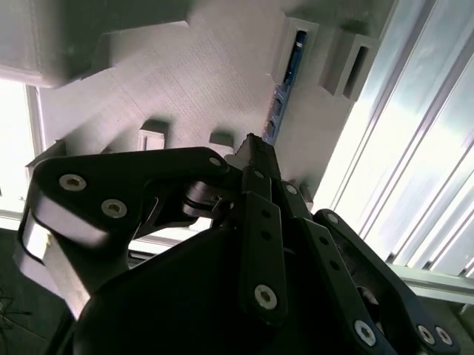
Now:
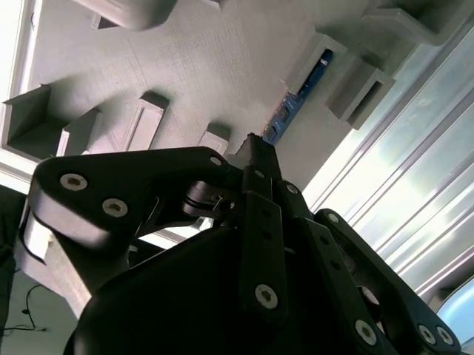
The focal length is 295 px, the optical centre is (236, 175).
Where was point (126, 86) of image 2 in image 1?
[127, 121]
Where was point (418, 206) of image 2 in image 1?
[455, 161]
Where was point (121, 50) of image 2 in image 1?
[112, 90]
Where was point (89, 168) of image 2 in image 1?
on the gripper
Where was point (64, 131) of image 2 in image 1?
hidden
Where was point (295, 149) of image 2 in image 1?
[302, 136]
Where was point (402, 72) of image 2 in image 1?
[392, 28]
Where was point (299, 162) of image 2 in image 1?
[310, 148]
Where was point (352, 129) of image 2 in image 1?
[356, 101]
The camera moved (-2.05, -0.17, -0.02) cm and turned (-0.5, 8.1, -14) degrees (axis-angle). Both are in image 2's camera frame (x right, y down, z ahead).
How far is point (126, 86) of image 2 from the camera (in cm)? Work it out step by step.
In image 1: (127, 121)
Lens distortion: small
Corrected for the turn = (127, 121) rotated by (0.5, -8.1, 14) degrees = (95, 83)
Shift in x = 95 - 126 = -31 px
Pixels from centre = 95 - 236 = -141 px
Depth = (focal length · move right - pixels from centre · move ahead) / shift = (295 · (-2.05) - (-141) · (-0.02)) / (-31) = (-604.75 - 2.82) / (-31) = -607.57 / (-31) = 19.6 cm
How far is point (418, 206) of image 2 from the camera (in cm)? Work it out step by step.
In image 1: (455, 161)
Lens distortion: small
Corrected for the turn = (455, 161) rotated by (0.5, -8.1, 14) degrees = (394, 204)
Shift in x = 394 - 418 = -24 px
Pixels from centre = 394 - 236 = 158 px
Depth = (focal length · move right - pixels from centre · move ahead) / shift = (295 · (-2.05) - 158 · (-0.02)) / (-24) = (-604.75 - (-3.16)) / (-24) = -601.59 / (-24) = 25.1 cm
